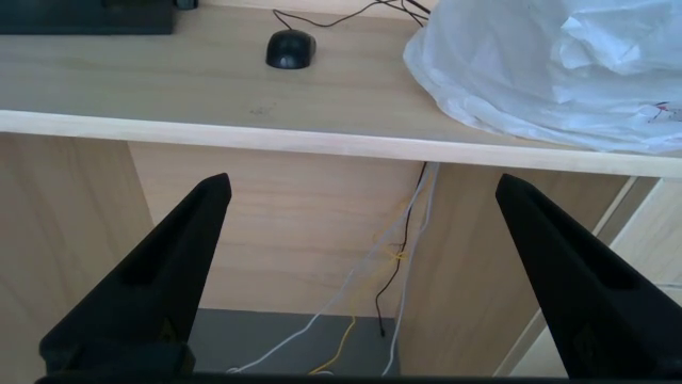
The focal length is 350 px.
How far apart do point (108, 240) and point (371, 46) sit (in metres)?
0.680

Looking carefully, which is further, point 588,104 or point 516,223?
point 588,104

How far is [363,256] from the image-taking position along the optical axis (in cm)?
98.2

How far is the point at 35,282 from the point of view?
0.574 m

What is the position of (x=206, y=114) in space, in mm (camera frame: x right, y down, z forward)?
(-107, -69, 283)

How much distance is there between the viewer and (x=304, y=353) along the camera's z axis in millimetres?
1059

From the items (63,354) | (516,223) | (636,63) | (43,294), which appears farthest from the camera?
(43,294)

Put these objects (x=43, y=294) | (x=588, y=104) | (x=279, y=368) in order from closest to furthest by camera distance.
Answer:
(x=588, y=104)
(x=43, y=294)
(x=279, y=368)

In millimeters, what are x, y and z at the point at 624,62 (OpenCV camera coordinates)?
(167, -80, 197)

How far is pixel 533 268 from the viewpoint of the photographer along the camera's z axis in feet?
0.348

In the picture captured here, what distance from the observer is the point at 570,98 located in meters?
0.237

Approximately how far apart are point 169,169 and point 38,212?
0.949 feet

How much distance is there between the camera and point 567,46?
19.1cm

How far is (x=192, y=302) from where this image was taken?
3.79 inches

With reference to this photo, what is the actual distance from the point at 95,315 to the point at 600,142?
0.332 metres

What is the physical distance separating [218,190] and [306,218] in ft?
2.621

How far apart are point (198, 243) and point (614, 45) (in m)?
0.239

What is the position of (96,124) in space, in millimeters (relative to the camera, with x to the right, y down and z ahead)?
(-190, -59, 271)

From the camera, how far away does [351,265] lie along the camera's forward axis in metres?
1.013

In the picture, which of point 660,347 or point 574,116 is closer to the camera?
point 660,347

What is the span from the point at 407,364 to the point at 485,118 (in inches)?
34.56

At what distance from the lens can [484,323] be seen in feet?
1.827
